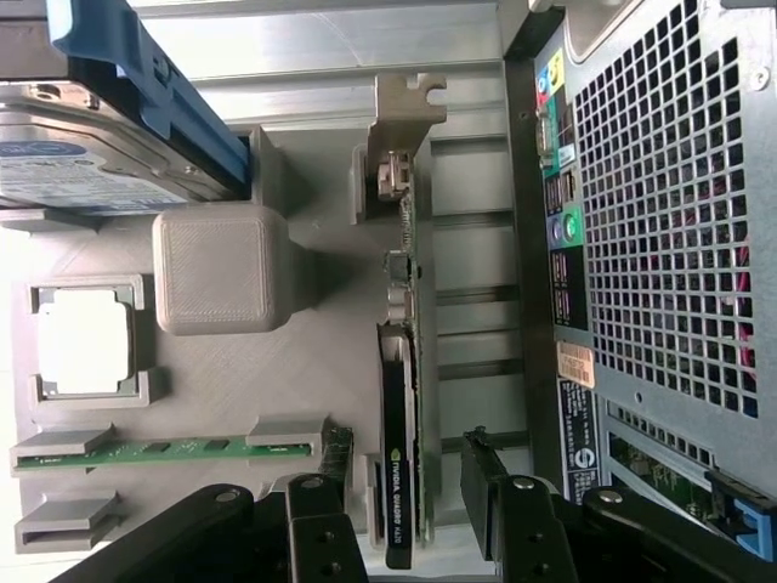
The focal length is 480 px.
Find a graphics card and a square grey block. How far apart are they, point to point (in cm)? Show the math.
Graphics card: pixel (407, 401), depth ≈ 17.2 cm
Square grey block: pixel (225, 269), depth ≈ 10.6 cm
Difference across the image ≈ 6.2 cm
Depth difference = 17.2 − 10.6 = 6.6 cm
Total distance = √(difference across the image² + depth difference²) = √(6.2² + 6.6²) = 9.1 cm
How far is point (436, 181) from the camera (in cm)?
25.3
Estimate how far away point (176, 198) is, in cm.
20.1
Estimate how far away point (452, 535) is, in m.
0.257
